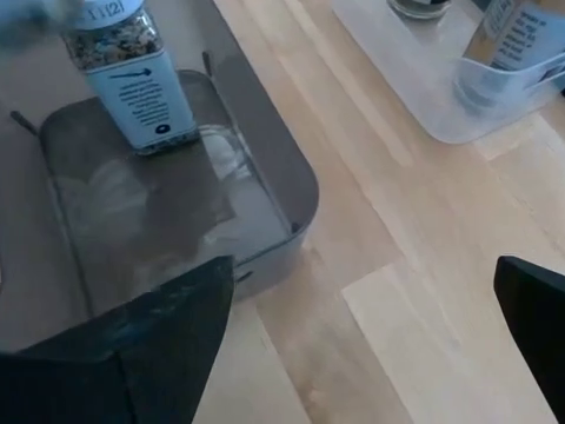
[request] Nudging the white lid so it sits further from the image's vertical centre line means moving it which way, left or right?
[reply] Left
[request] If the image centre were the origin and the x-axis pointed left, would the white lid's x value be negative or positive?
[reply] Positive
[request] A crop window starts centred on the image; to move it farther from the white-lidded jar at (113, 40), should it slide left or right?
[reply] Right
